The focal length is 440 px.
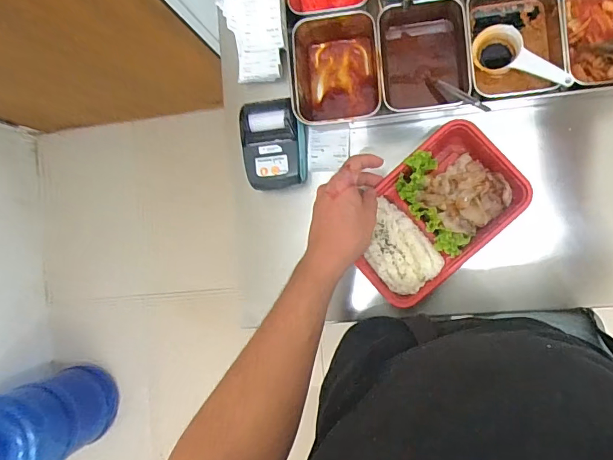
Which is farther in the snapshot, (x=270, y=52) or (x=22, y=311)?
(x=22, y=311)

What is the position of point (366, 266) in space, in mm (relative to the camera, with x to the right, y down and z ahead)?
(76, 45, 545)

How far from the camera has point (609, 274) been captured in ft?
2.481

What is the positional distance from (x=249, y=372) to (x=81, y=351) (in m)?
1.293

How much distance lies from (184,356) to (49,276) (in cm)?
48.7

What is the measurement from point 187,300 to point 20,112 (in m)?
0.751

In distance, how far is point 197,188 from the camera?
1.773 metres

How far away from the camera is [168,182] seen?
5.582 ft

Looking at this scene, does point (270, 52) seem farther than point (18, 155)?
No

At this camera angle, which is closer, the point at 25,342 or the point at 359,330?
the point at 359,330

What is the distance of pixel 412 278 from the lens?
52.6 centimetres

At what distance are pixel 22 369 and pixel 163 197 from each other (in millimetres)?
694

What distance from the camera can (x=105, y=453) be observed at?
4.716 feet

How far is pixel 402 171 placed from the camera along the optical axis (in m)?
0.523

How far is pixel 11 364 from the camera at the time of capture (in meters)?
1.303

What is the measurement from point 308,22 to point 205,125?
1238 mm

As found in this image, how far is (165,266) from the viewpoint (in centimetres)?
173.1

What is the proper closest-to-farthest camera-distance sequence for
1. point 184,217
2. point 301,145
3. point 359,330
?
1. point 359,330
2. point 301,145
3. point 184,217

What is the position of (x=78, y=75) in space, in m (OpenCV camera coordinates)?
(-0.660, -0.449, 1.347)

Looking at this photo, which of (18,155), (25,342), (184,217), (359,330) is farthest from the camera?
(184,217)

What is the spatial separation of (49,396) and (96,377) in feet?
0.551

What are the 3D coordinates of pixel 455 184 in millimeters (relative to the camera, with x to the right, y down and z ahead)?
(185, -56, 532)

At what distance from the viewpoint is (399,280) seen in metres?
0.532
